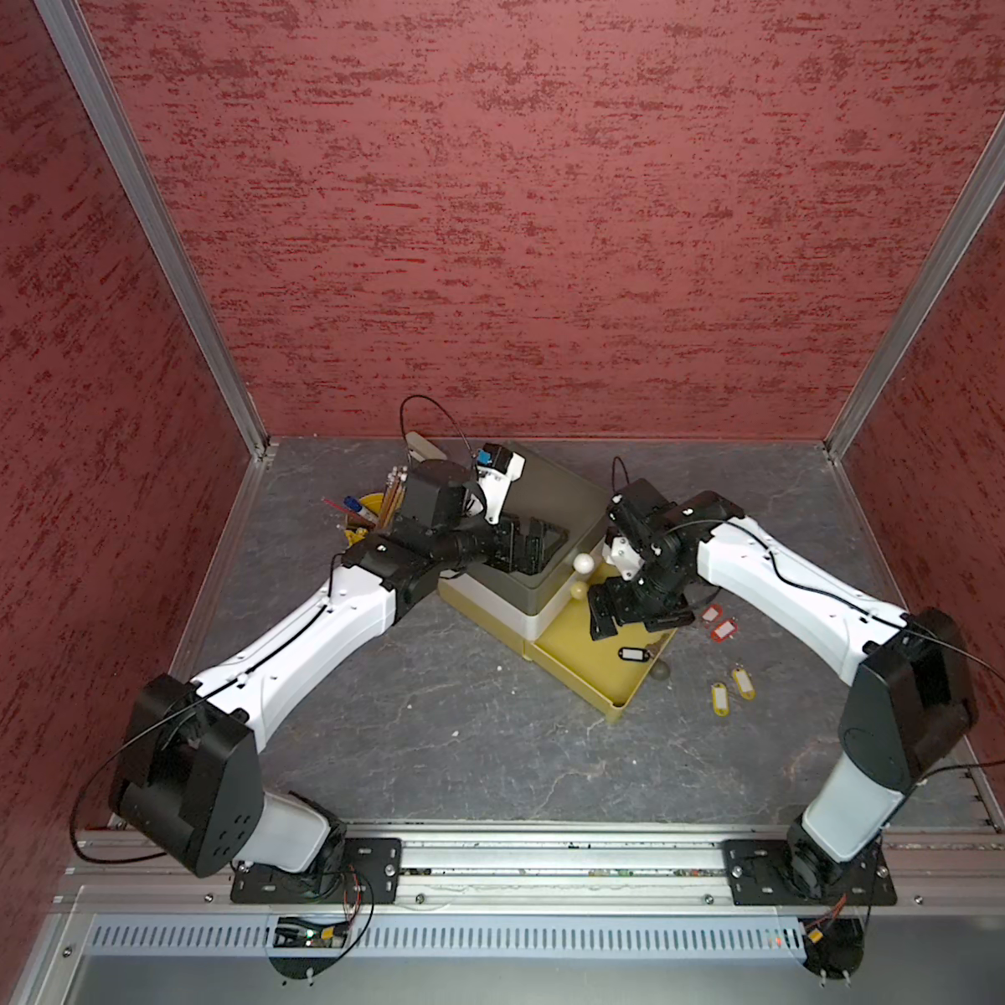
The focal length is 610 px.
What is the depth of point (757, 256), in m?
0.962
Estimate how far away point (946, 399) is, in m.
0.967
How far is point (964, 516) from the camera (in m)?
0.921
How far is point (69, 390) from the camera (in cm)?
75.5
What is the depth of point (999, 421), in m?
0.856
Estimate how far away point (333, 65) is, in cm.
75.9
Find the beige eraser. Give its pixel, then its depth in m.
(415, 445), 1.184 m
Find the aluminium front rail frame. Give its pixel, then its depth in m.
(466, 892), 0.744 m
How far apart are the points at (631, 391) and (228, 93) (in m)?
0.780
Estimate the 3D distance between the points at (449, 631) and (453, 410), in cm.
46.4
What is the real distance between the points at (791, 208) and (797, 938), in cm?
97.3
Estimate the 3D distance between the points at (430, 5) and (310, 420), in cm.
74.9
